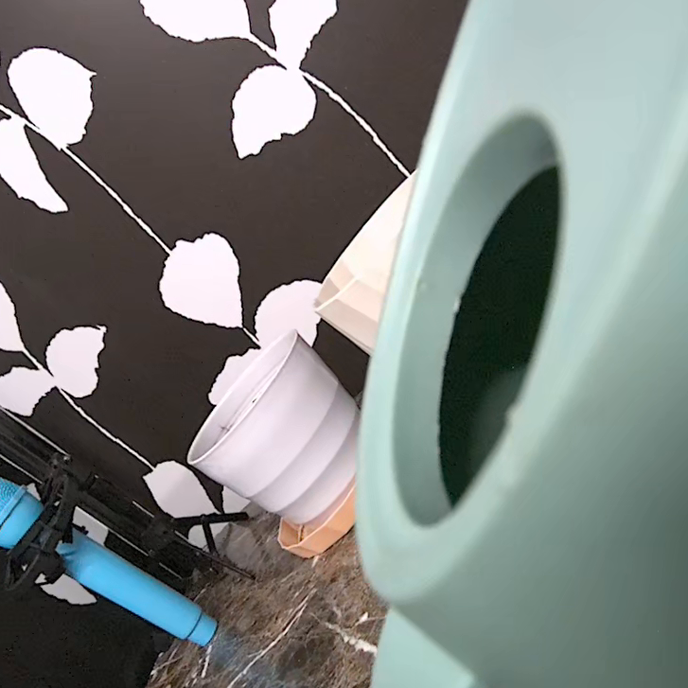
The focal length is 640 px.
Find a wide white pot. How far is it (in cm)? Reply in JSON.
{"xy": [274, 444], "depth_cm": 46.5}
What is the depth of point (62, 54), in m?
0.587
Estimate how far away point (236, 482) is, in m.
0.483
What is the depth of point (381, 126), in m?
0.614
